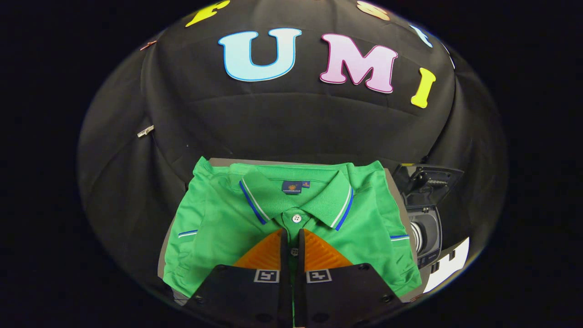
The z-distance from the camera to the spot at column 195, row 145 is 71 centimeters.
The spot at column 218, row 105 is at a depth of 55 centimeters.
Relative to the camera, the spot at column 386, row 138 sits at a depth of 70 centimeters.
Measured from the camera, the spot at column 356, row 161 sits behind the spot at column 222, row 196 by 63 centimeters.
